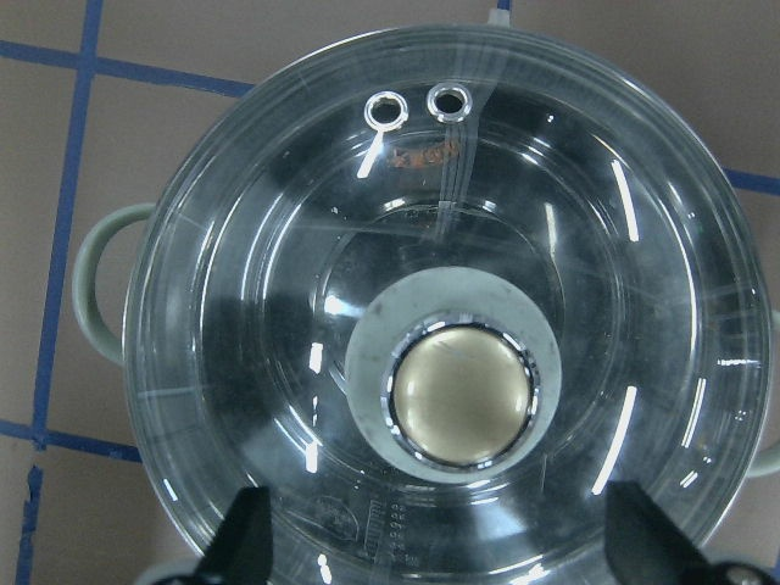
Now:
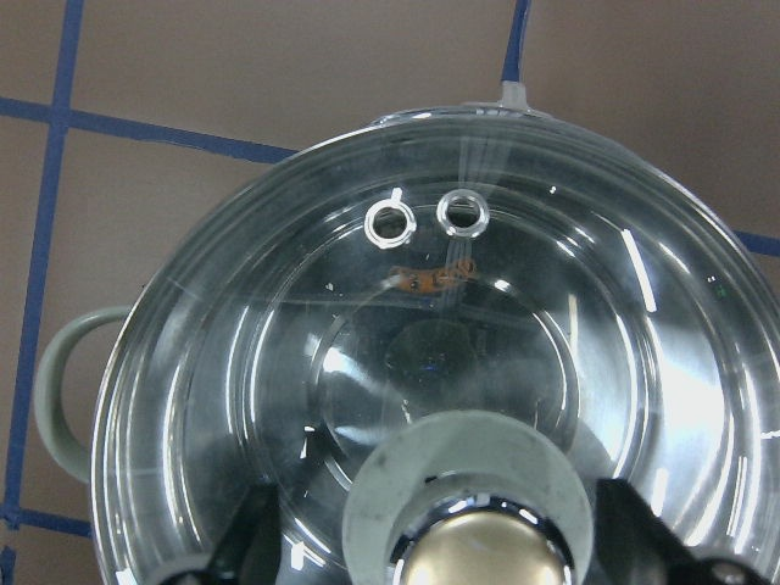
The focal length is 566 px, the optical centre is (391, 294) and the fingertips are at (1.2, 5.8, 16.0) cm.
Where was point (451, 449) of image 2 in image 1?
[438, 296]
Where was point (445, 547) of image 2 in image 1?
[430, 356]
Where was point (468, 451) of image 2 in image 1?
[452, 298]
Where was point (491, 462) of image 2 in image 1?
[472, 305]
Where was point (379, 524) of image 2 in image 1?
[376, 365]
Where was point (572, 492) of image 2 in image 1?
[543, 338]
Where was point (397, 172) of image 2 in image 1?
[394, 79]
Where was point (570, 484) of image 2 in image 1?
[542, 330]
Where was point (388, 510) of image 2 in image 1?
[383, 352]
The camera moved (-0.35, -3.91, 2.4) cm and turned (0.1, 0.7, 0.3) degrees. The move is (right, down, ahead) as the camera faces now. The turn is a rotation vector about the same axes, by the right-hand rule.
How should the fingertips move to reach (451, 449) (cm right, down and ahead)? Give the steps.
In image 1: (438, 296)
Lens distortion: small
Without the rotation = (438, 296) rotated by (-0.1, -0.7, -0.3) degrees = (431, 297)
Shift in y = 297 - 449 = -152 px
Pixels from centre = 297 - 294 = 3 px
Depth = (focal length · move down - pixels from centre · move ahead) / shift = (566 · (-3.91) - 3 · 2.4) / (-152) = (-2213.06 - 7.2) / (-152) = -2220.26 / (-152) = 14.6 cm
Right of the camera = (x - centre x) · depth / focal length = (451 - 391) · 14.6 / 566 = 1.5 cm
Down from the camera = (y - centre y) · depth / focal length = (449 - 294) · 14.6 / 566 = 4.0 cm
From the fingertips = (right, down, depth) - fingertips = (1.5, 4.0, 14.6) - (1.2, 5.8, 16.0) = (0.3, -1.8, -1.4) cm
If I closed now, would that point be between the fingertips? no
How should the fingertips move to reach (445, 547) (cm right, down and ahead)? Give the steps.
In image 1: (430, 356)
Lens distortion: small
Without the rotation = (430, 356) rotated by (-0.1, -0.7, -0.3) degrees = (423, 357)
Shift in y = 357 - 547 = -190 px
Pixels from centre = 357 - 294 = 63 px
Depth = (focal length · move down - pixels from centre · move ahead) / shift = (566 · (-3.91) - 63 · 2.4) / (-190) = (-2213.06 - 151.2) / (-190) = -2364.26 / (-190) = 12.4 cm
Right of the camera = (x - centre x) · depth / focal length = (445 - 391) · 12.4 / 566 = 1.2 cm
Down from the camera = (y - centre y) · depth / focal length = (547 - 294) · 12.4 / 566 = 5.5 cm
From the fingertips = (right, down, depth) - fingertips = (1.2, 5.5, 12.4) - (1.2, 5.8, 16.0) = (0.0, -0.3, -3.6) cm
If I closed now, would that point be between the fingertips? maybe
